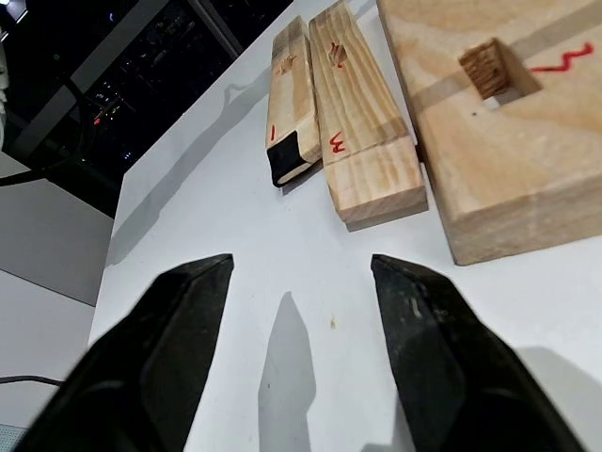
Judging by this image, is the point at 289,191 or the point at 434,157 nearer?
the point at 434,157

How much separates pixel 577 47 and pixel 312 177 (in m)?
0.122

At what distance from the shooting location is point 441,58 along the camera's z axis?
0.388 feet

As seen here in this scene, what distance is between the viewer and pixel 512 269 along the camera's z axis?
91mm

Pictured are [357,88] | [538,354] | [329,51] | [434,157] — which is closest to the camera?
[538,354]

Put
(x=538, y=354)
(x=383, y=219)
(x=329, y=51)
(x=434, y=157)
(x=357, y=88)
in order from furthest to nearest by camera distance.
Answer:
(x=329, y=51) > (x=357, y=88) > (x=383, y=219) > (x=434, y=157) > (x=538, y=354)

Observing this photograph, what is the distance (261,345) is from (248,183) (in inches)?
5.13

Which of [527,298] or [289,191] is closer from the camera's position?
[527,298]

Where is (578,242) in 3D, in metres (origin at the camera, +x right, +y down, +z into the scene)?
(0.083, 0.000, 0.084)

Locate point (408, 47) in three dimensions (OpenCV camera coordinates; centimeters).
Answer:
(5.1, -9.2, 13.5)

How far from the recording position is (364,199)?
12.1 cm

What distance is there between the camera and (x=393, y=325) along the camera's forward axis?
8.5 centimetres

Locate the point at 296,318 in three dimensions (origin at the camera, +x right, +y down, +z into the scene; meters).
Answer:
(-0.002, 0.034, 0.127)

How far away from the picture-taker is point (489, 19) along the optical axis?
0.114 m

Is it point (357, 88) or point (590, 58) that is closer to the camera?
point (590, 58)

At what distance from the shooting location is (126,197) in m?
0.389

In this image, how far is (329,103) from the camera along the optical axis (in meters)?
0.173

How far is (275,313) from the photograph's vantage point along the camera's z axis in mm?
136

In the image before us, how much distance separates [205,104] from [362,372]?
1.430ft

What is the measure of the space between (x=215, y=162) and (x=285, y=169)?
0.137 metres

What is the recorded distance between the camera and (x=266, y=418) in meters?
0.111

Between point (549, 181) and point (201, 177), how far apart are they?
0.890ft
